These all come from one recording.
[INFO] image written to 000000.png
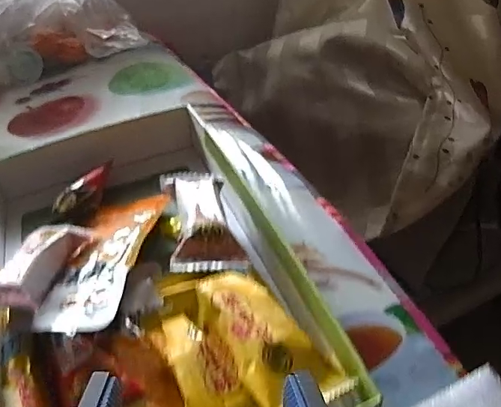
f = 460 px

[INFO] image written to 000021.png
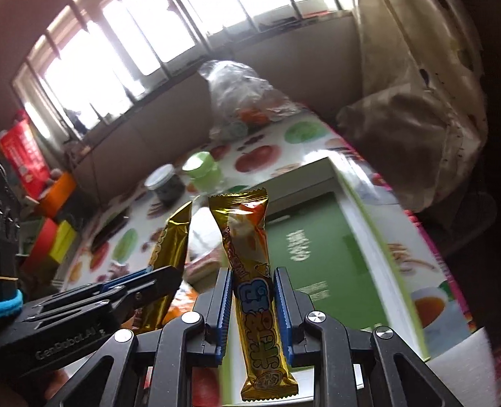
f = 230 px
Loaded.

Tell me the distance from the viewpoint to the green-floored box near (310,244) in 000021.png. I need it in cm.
22.7
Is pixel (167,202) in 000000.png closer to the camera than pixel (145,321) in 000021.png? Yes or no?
no
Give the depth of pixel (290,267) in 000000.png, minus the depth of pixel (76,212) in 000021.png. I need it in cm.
-46.4
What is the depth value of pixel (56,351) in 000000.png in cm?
17.0
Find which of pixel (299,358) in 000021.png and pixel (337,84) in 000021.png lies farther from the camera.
pixel (337,84) in 000021.png
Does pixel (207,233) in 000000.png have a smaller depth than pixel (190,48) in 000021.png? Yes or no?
yes
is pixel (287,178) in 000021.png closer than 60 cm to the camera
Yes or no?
yes
